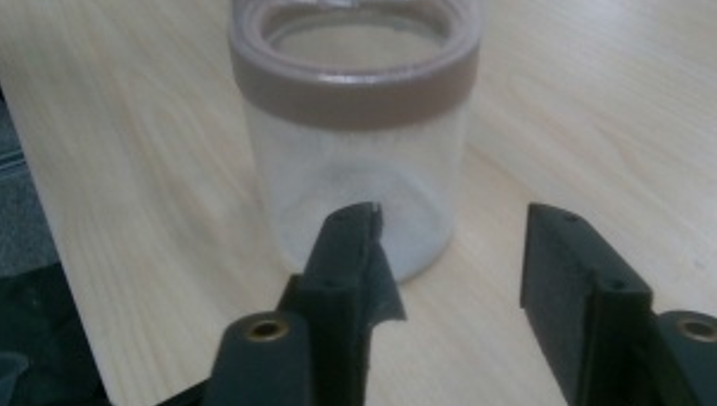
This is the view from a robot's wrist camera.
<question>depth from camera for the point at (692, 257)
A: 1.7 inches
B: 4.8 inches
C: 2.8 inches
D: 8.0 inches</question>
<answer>D</answer>
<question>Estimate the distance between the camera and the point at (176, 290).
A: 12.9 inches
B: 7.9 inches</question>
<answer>B</answer>
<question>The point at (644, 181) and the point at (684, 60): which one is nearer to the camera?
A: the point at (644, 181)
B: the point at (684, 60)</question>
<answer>A</answer>
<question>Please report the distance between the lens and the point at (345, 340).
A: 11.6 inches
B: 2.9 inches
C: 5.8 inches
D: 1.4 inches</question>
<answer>B</answer>
